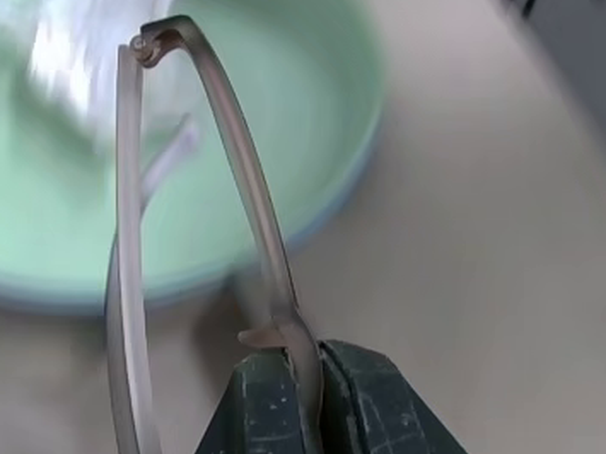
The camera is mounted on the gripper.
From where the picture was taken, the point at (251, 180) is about 13.1 cm away.
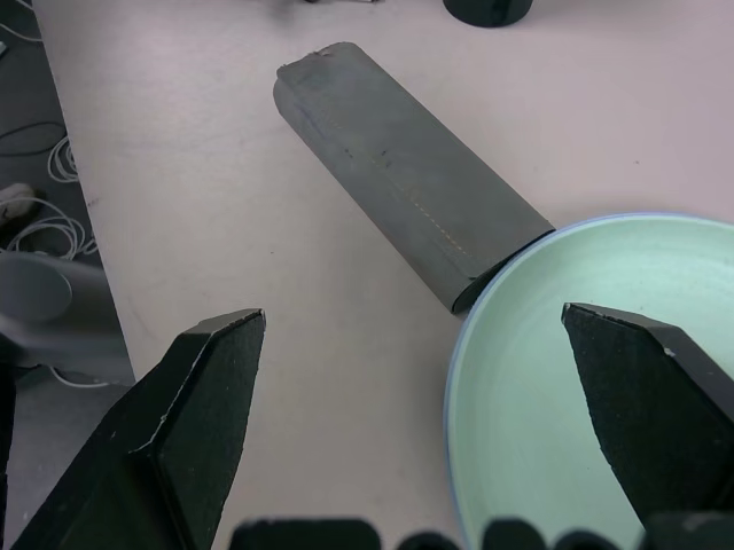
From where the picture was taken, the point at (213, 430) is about 7.1 cm away.
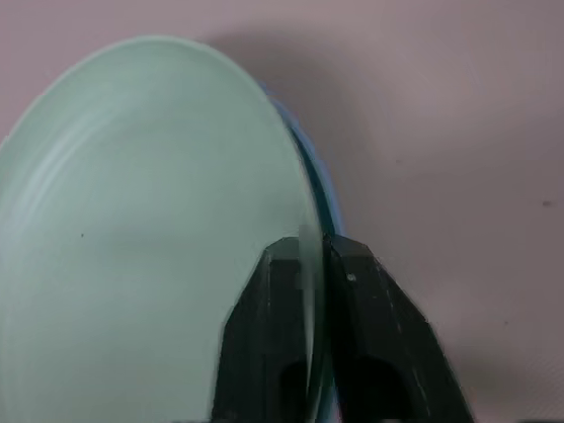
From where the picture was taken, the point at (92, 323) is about 15.5 cm away.
